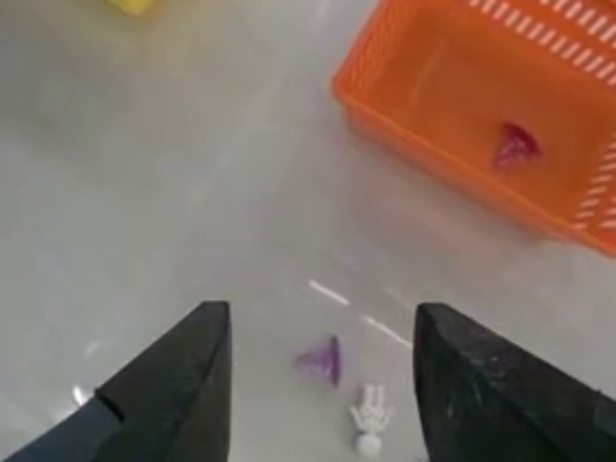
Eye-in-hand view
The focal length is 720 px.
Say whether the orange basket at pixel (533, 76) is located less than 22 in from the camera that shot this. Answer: yep
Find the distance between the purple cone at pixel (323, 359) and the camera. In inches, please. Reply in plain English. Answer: In camera coordinates, the purple cone at pixel (323, 359) has a depth of 14.1 in.
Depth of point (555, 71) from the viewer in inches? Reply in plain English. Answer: From the lens, point (555, 71) is about 15.3 in away.
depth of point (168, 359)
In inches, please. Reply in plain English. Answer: The scene depth at point (168, 359) is 3.3 in.
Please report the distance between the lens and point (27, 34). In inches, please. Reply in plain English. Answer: The picture puts point (27, 34) at a depth of 14.3 in.
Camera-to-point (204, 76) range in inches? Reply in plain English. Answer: In this image, the depth of point (204, 76) is roughly 14.6 in.
